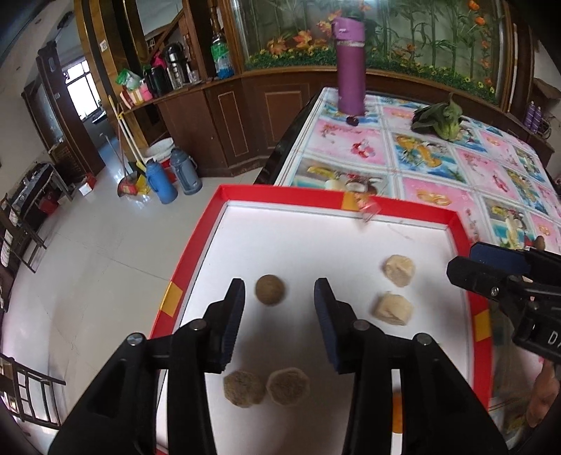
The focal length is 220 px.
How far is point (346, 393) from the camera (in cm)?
11.2
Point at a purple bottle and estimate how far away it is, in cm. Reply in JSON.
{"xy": [349, 102], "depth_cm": 38.0}
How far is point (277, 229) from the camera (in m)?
0.208
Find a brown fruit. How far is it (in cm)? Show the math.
Position in the image: (269, 286)
Edges: (269, 274), (269, 304)
Apparent size = 304 - 274 = 30 px
True size ≈ 2.2 cm
Depth = focal length × true size / apparent size = 220 × 2.2 / 30 = 16.1 cm
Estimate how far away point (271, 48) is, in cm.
93.8
